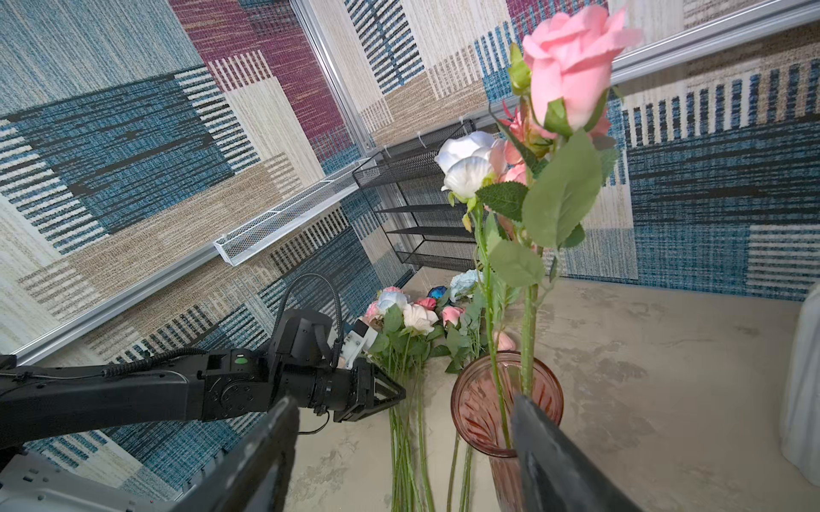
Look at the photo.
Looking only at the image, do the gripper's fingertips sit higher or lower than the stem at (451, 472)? Higher.
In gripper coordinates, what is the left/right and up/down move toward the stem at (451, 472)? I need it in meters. right 0.068 / down 0.385
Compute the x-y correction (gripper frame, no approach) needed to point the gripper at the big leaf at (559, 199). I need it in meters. right 0.104 / up 0.030
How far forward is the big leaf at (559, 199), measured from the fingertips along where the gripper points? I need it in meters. 0.131
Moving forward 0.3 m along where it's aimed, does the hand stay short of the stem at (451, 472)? No.
